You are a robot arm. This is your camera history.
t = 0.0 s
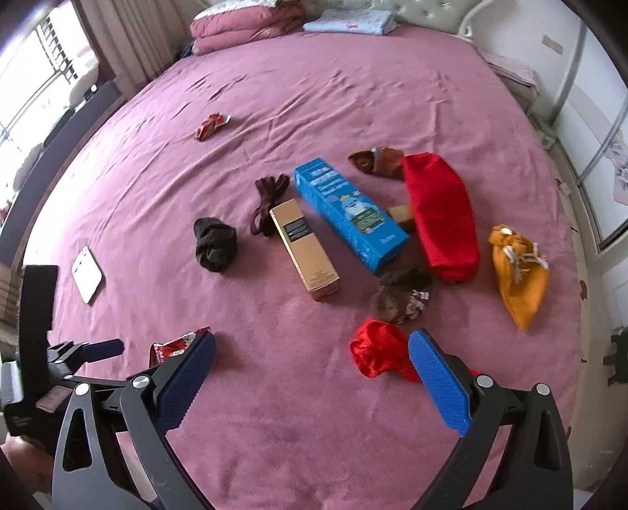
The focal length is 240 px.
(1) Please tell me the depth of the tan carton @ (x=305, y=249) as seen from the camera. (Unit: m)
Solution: 0.267 meters
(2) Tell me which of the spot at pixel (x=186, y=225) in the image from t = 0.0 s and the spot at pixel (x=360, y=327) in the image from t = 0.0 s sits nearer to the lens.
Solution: the spot at pixel (x=360, y=327) in the image from t = 0.0 s
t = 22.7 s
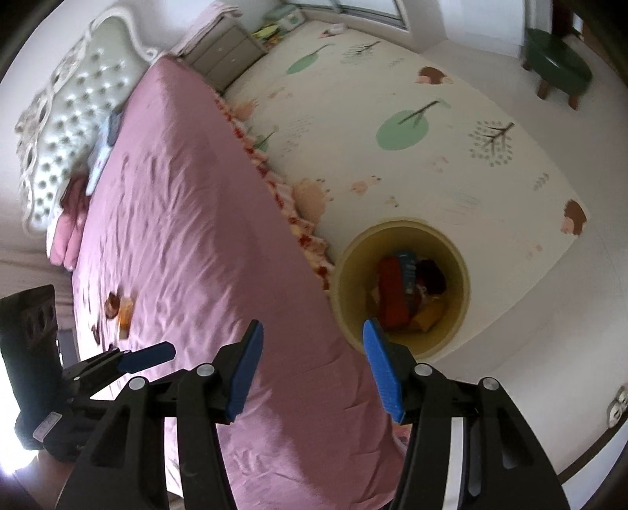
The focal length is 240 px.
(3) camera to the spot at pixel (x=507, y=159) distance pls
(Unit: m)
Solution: 0.539 meters
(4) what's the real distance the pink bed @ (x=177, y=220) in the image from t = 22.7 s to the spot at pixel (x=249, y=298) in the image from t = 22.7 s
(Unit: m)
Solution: 0.212 meters
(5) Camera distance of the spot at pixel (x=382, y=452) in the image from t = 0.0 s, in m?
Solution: 0.193 meters
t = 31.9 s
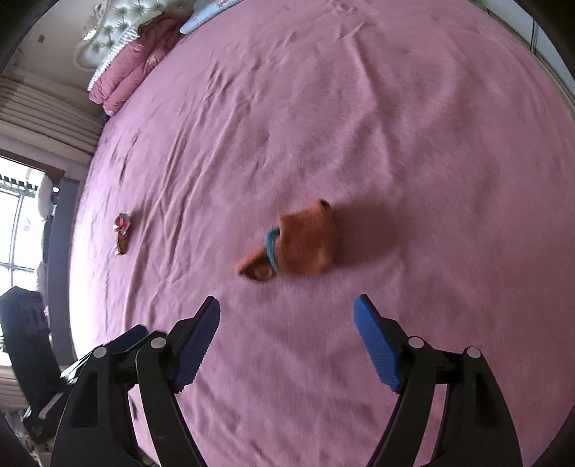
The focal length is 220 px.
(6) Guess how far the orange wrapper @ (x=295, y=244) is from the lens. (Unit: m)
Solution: 0.153 meters
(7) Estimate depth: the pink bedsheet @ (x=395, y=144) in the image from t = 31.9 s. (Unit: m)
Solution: 0.162 meters
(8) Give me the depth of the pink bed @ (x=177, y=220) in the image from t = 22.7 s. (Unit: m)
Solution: 0.378 meters
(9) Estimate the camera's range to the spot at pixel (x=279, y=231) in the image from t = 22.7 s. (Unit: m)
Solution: 0.492 meters
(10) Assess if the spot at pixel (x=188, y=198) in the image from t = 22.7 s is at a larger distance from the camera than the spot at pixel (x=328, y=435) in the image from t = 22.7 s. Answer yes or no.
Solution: yes
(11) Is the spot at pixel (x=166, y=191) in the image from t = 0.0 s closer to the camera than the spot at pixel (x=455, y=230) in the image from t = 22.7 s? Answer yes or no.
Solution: yes
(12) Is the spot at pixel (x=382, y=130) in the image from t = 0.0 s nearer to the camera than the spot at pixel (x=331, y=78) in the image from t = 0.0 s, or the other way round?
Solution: the spot at pixel (x=382, y=130) in the image from t = 0.0 s
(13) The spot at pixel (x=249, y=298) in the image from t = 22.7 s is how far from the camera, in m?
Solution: 0.313 meters
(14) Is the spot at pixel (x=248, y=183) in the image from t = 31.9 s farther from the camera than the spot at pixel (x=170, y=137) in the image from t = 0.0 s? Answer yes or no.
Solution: no
